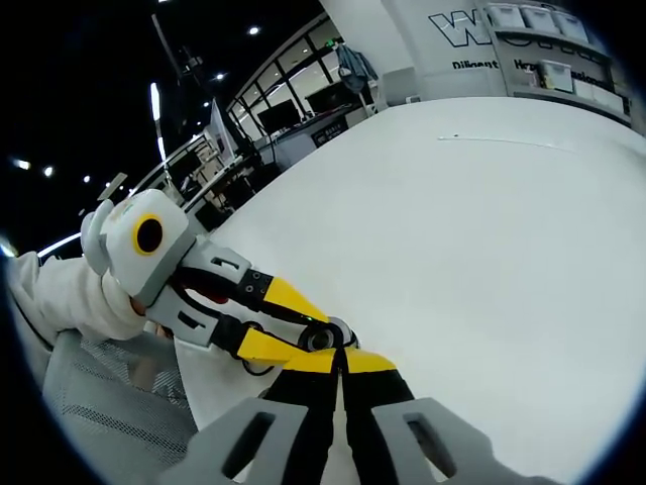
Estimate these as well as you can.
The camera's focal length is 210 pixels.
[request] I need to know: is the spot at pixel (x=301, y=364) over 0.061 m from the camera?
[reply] yes
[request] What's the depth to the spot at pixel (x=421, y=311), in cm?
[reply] 13.7 cm
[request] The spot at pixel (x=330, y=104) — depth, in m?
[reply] 2.199 m
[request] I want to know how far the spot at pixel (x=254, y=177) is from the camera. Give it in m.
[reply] 2.636 m
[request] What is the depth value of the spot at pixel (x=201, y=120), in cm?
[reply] 347.6 cm
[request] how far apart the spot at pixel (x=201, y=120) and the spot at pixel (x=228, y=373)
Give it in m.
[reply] 5.292 m
